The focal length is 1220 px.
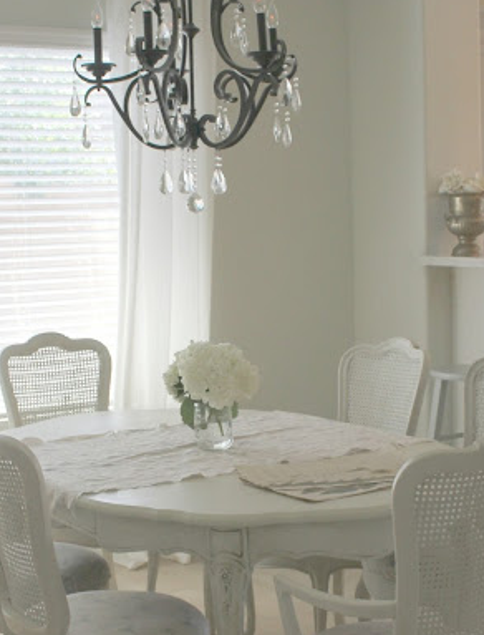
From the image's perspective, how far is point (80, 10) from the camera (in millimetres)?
5025

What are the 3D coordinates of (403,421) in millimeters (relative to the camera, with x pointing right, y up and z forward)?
(548, -354, 4103)

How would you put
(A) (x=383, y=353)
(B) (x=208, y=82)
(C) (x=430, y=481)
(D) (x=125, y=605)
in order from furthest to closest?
(B) (x=208, y=82), (A) (x=383, y=353), (D) (x=125, y=605), (C) (x=430, y=481)

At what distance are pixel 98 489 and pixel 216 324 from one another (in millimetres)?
2475

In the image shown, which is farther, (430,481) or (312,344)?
(312,344)

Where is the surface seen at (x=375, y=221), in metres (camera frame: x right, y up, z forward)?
(0.61, 0.44, 5.55)

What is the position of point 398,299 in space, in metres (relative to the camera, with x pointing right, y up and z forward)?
(0.70, 0.08, 5.44)

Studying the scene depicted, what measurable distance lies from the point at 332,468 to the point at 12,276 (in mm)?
2296

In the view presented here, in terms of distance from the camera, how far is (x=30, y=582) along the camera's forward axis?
2.69m

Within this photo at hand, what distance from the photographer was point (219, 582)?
107 inches

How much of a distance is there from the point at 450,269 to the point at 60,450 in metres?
2.43

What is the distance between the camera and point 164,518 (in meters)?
2.76

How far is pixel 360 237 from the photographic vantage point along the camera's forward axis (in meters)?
5.65

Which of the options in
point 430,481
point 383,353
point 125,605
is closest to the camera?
point 430,481

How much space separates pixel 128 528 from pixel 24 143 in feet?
8.32

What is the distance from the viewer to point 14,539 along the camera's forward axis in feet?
8.79

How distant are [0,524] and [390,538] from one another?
890 millimetres

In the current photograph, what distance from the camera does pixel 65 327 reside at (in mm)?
5135

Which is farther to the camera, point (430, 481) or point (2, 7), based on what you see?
point (2, 7)

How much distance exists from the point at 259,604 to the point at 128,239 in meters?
1.60

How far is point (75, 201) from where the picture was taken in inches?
202

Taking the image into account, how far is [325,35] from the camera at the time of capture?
5566mm

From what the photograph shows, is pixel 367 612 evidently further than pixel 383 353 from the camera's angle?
No
